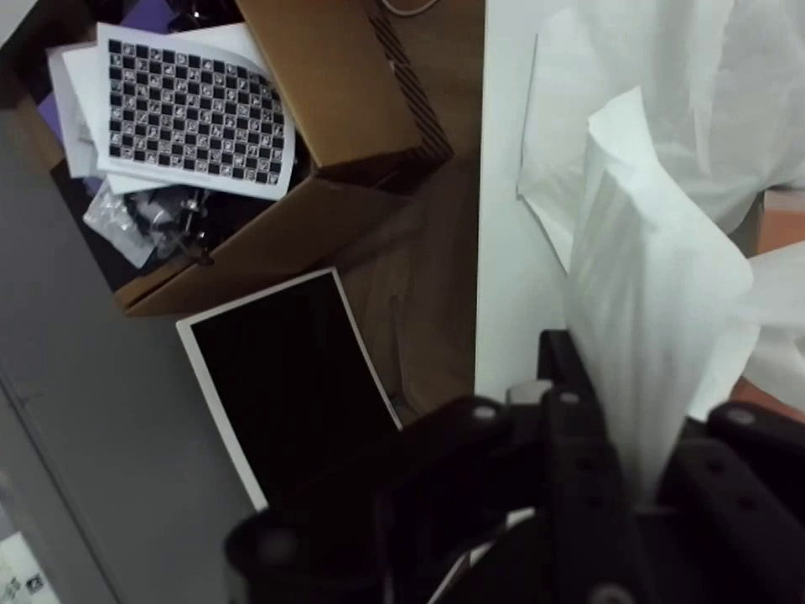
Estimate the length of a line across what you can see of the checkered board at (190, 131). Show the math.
Real span ≈ 20.9 cm
Opposite edges: (182, 182), (204, 46)
Span in pixels = sqrt((204 - 182)^2 + (182 - 46)^2) = 138 px
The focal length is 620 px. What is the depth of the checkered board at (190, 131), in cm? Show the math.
Depth = focal length * real span / span in pixels = 620 * 20.9 / 138 = 93.9 cm
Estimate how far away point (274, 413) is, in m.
1.168
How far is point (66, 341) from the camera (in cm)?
106.5
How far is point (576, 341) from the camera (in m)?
0.159
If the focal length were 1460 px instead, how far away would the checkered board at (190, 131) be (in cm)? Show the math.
Depth = focal length * real span / span in pixels = 1460 * 20.9 / 138 = 221.1 cm
